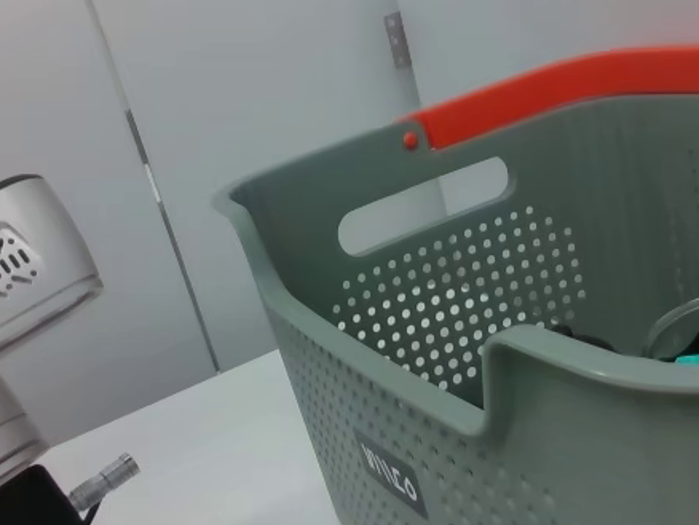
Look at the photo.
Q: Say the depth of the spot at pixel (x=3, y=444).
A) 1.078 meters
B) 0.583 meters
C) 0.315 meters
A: C) 0.315 meters
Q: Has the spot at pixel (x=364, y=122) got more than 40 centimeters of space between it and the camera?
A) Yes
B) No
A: A) Yes
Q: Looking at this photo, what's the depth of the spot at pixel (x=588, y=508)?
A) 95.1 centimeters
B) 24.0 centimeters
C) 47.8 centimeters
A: B) 24.0 centimeters
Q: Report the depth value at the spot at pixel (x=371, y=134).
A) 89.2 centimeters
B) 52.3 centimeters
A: B) 52.3 centimeters
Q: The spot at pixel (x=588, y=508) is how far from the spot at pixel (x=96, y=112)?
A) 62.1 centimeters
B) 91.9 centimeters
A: A) 62.1 centimeters
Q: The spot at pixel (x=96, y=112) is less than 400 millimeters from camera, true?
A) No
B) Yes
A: A) No
